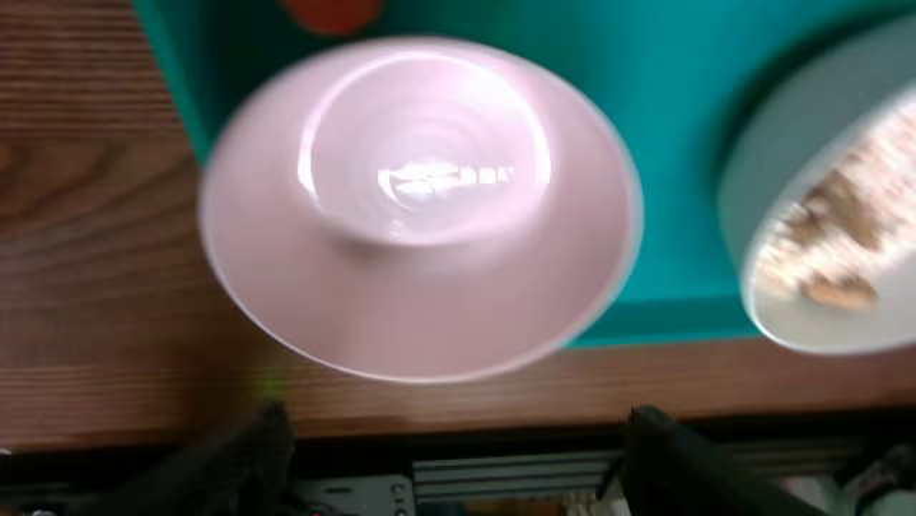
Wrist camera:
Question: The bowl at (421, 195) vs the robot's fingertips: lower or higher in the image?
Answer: In the image, the bowl at (421, 195) appears higher than the robot's fingertips.

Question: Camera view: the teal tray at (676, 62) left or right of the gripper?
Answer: Right.

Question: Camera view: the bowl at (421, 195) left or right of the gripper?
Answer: Left.

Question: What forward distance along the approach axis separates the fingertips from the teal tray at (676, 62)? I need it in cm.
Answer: About 9.1 centimeters, forward only.

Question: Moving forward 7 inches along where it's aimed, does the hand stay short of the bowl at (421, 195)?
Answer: No.

